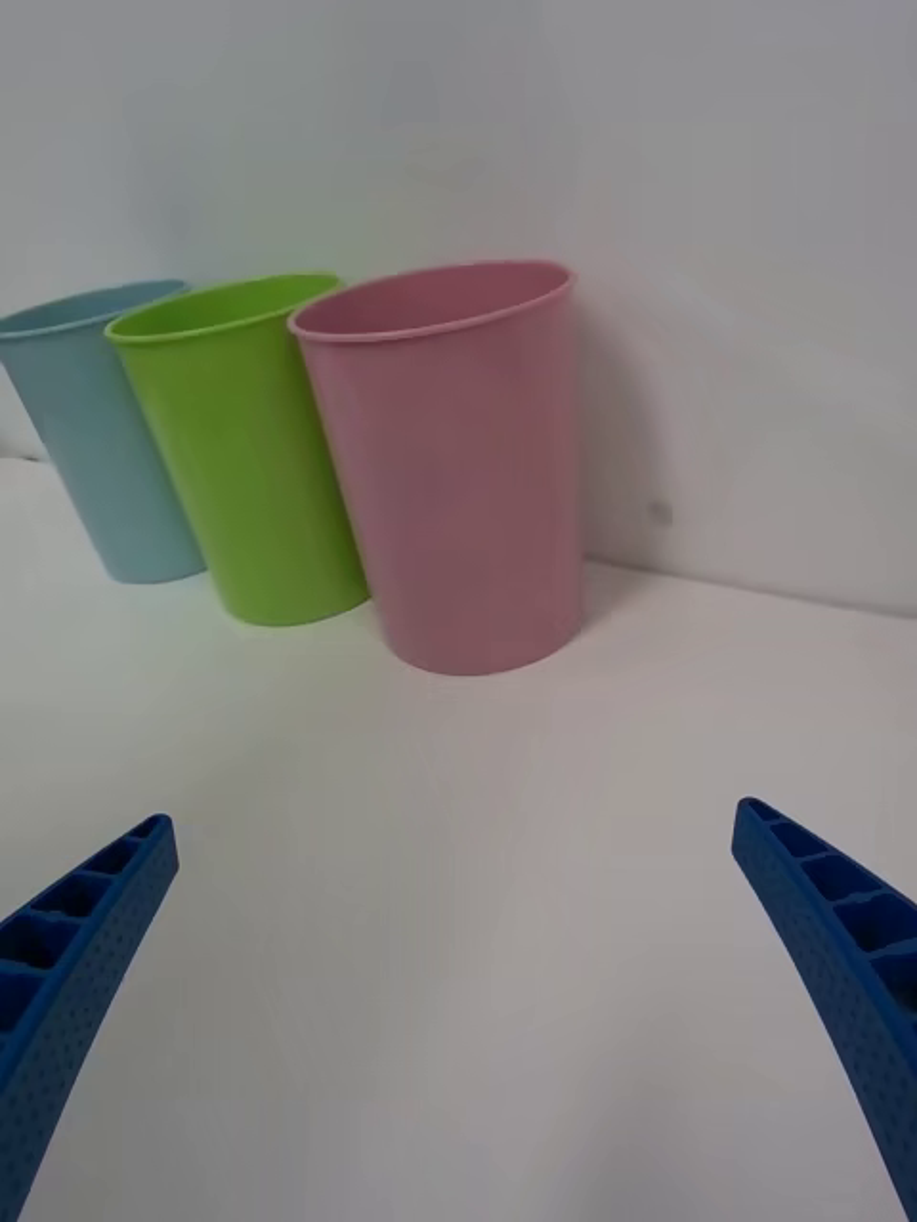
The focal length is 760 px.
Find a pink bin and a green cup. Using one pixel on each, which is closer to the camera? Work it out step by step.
Pink bin: pixel (449, 466), depth ≈ 40.5 cm
Green cup: pixel (239, 449), depth ≈ 48.9 cm
Comparison: 40.5 < 48.9
Closer: pink bin
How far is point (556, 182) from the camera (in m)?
0.445
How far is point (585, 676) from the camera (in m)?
0.473
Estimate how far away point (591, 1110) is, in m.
0.271
